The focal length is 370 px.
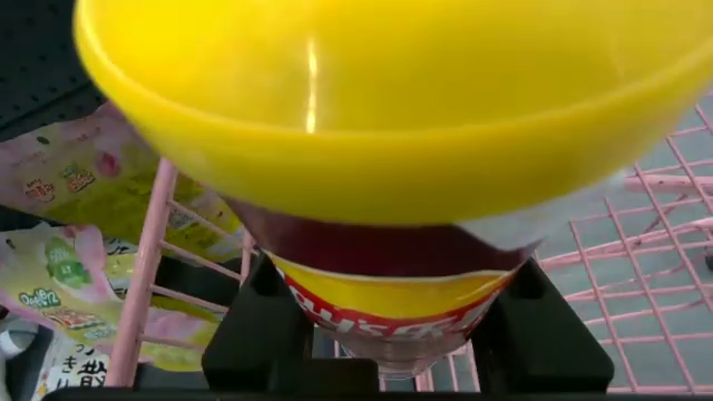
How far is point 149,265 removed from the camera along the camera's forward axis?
0.149 m

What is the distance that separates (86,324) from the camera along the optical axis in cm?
27.8

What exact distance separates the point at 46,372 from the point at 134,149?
30.0 cm

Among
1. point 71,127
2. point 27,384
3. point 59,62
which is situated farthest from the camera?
point 27,384

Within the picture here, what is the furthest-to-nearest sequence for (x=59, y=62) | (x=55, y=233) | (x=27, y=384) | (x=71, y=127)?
(x=27, y=384) > (x=59, y=62) > (x=71, y=127) > (x=55, y=233)

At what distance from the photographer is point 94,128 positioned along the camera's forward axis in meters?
0.257

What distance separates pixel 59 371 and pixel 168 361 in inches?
7.13

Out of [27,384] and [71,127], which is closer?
[71,127]

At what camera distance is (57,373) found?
0.381 meters

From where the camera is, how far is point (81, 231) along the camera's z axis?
202 mm

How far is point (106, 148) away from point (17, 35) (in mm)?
136

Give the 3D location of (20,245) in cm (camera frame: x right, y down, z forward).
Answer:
(-20.8, 2.8, 22.6)

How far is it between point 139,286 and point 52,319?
208 millimetres

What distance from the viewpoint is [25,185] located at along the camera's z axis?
0.284 meters

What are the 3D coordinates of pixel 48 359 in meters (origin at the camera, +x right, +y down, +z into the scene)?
(-0.331, 0.171, 0.393)

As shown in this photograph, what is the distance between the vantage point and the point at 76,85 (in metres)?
0.334

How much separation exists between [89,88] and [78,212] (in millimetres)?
122

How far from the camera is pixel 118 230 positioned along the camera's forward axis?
0.316 meters

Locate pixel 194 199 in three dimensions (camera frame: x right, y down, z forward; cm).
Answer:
(-13.2, -0.1, 30.0)

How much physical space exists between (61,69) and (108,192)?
13.2cm

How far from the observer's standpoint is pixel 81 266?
0.205m

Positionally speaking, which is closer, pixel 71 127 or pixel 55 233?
pixel 55 233
